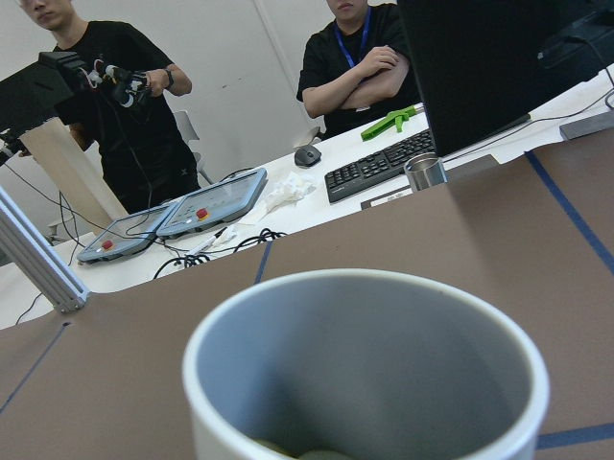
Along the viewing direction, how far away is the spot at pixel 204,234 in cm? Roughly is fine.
112
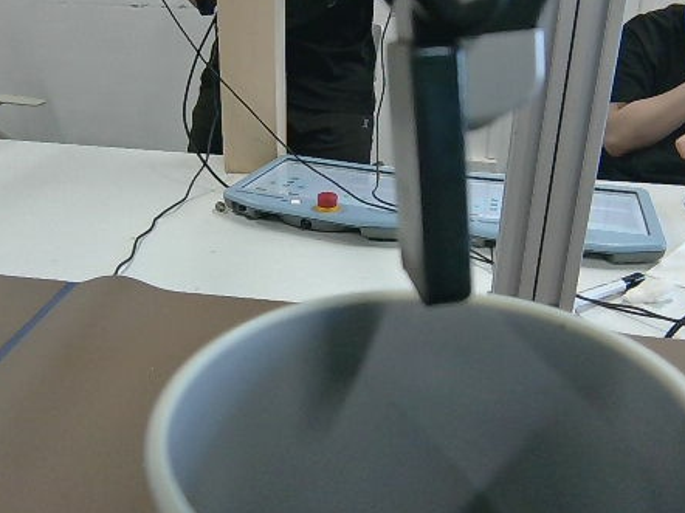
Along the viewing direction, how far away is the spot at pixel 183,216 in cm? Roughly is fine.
105
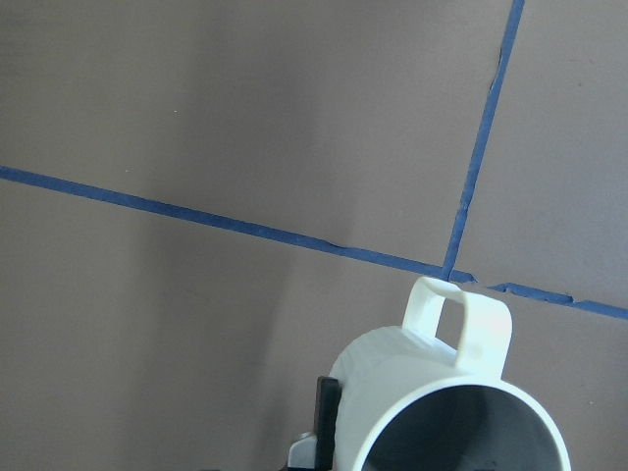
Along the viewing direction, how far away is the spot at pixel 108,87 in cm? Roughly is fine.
36
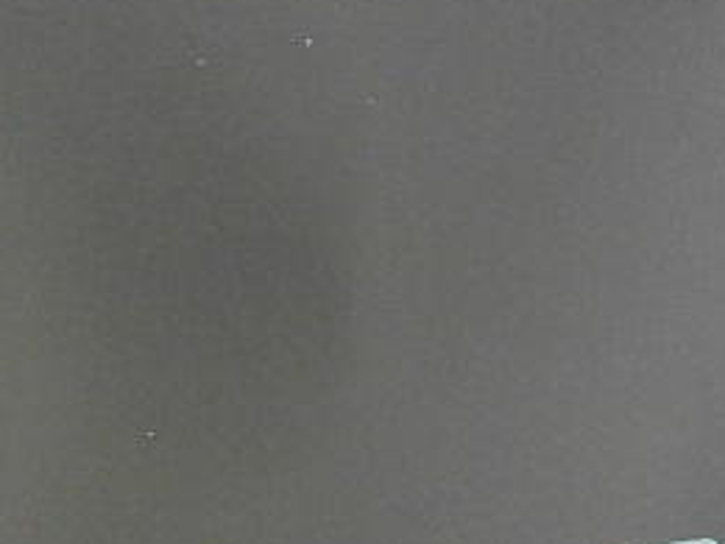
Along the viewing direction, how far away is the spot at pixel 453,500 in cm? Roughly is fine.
39
